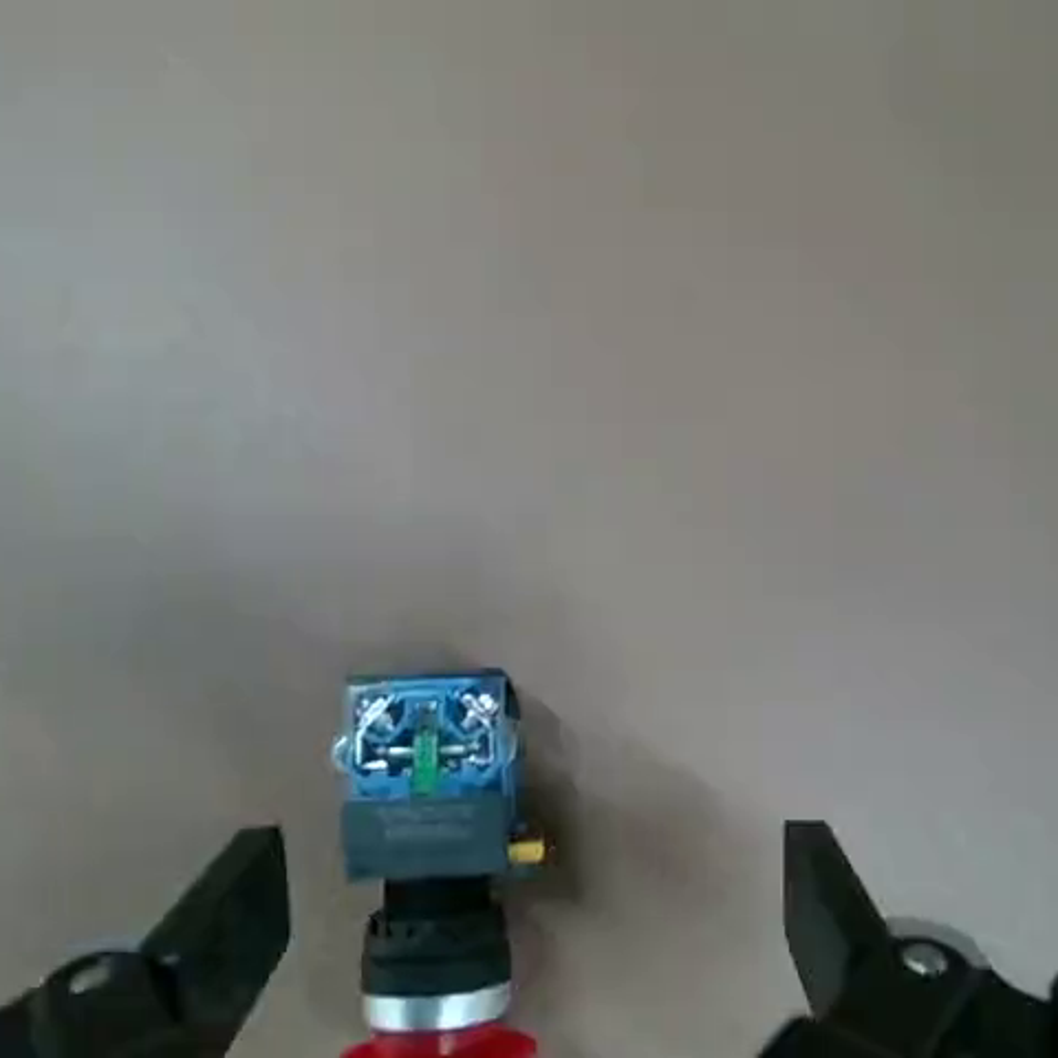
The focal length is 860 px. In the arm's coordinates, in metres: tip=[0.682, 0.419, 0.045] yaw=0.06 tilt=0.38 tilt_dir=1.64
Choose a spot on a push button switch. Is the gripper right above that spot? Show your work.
Push button switch: at (426, 849)
Spot straight below the gripper: (542, 831)
Gap right in the picture ≈ -0.019 m
Gap up in the picture ≈ -0.002 m
Picture right, in the arm's axes = (cos(yaw), sin(yaw)) = (cos(0.06), sin(0.06)) = (0.998, 0.060)
Picture up, in the arm's axes = (-sin(yaw), cos(yaw)) = (-0.060, 0.998)
Move = gap right * picture right + gap up * picture up = -0.019 * (0.998, 0.060) + (-0.002) * (-0.060, 0.998) = (-0.019, -0.003) m
New position = tip + move = (0.682, 0.419) + (-0.019, -0.003) = (0.663, 0.416) m
Length of the move = sqrt((-0.019)^2 + (-0.003)^2) = 0.019 m
Lined up (within 0.02 m)? 0.019 < 0.02, so yes
